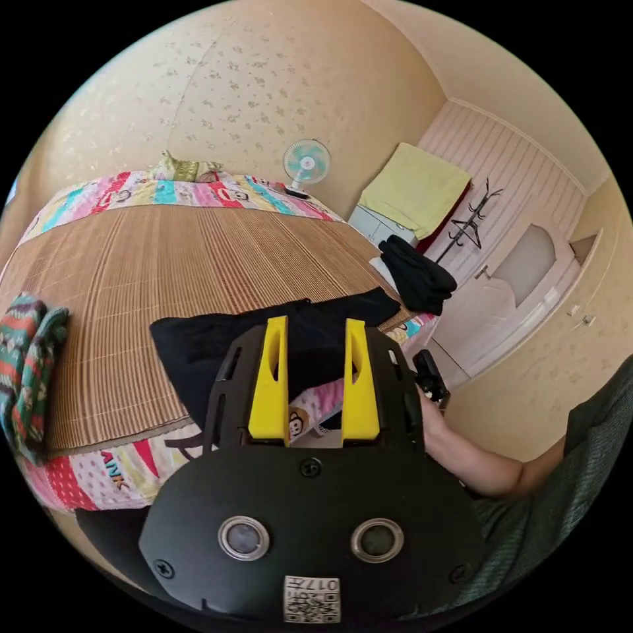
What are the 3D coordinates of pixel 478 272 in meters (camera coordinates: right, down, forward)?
(2.162, -0.687, 1.920)

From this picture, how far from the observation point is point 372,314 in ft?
2.262

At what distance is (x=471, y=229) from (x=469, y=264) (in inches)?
19.31

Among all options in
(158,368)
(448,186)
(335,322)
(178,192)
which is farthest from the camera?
(448,186)

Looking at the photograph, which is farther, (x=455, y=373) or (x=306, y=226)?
(x=455, y=373)

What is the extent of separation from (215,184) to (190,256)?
3.557 ft

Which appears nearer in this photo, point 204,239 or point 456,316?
point 204,239

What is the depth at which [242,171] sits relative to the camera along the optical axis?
1.397 metres

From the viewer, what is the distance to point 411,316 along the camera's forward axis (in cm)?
86.6

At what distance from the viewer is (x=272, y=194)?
4.379 feet

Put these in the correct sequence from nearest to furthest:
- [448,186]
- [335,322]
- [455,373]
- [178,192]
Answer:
[335,322] → [178,192] → [448,186] → [455,373]

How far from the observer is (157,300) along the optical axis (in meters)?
0.351

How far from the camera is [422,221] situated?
6.562 feet

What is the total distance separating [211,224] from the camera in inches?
26.72

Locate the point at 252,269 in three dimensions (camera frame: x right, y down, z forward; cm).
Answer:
(-22.5, -18.2, 59.1)

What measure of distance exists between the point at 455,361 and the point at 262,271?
3.072 meters

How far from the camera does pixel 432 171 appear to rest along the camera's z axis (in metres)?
1.715

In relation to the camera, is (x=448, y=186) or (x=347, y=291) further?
(x=448, y=186)

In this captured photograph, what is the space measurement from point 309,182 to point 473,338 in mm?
2928

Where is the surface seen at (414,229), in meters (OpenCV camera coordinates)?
(1.233, -1.210, 2.053)

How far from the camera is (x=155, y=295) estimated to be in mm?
356

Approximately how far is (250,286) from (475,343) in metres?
3.008

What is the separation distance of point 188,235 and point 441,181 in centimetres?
283.5
